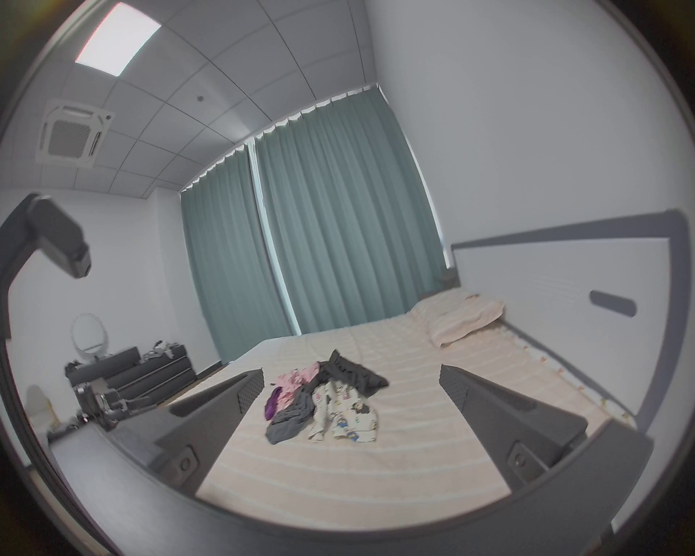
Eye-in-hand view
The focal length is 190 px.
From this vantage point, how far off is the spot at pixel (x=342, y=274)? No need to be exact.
6 feet
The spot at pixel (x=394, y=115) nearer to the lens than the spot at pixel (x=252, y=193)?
yes
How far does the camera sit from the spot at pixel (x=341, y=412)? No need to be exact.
2 feet
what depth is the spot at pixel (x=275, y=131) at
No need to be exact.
6 feet
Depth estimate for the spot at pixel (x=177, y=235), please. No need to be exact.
7 feet
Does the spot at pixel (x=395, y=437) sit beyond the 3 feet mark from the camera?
no
